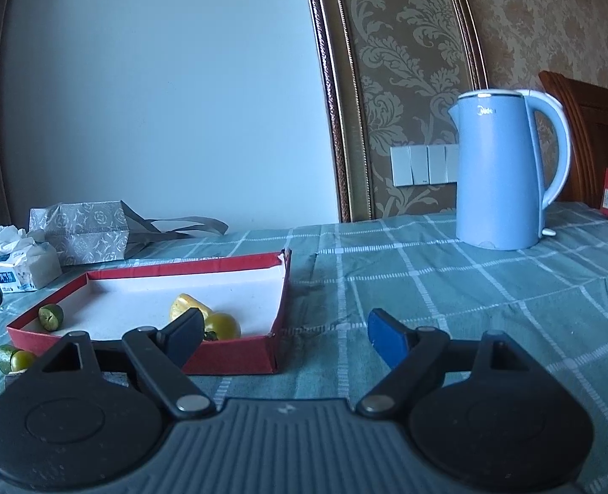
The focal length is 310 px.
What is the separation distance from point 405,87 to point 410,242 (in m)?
0.392

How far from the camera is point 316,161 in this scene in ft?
2.521

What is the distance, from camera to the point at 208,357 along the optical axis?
218mm

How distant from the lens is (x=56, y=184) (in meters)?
0.822

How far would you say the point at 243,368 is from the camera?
222mm

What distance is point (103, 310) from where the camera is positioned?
343 millimetres

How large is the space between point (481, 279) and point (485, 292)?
35mm

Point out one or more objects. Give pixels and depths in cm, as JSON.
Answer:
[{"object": "blue kettle", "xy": [504, 170], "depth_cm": 37.5}, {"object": "red box", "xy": [282, 301], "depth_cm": 27.6}, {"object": "green tomato", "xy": [224, 326], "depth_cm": 24.6}, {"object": "small green fruit", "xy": [50, 317], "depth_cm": 28.4}]

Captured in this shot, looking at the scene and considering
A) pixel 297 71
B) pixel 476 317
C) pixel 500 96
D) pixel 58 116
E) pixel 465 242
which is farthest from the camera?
pixel 58 116

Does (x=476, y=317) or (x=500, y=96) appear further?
(x=500, y=96)

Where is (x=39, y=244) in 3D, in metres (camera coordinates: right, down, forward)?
(-0.508, 0.000, 0.451)

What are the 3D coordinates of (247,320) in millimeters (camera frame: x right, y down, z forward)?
(-56, 74, 308)

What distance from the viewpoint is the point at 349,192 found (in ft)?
2.271

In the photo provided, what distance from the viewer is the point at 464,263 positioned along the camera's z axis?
375 mm

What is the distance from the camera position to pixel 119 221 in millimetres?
532

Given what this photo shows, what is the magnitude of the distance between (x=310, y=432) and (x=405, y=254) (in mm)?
407

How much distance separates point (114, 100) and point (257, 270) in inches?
30.10

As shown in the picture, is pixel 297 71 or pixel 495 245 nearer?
pixel 495 245
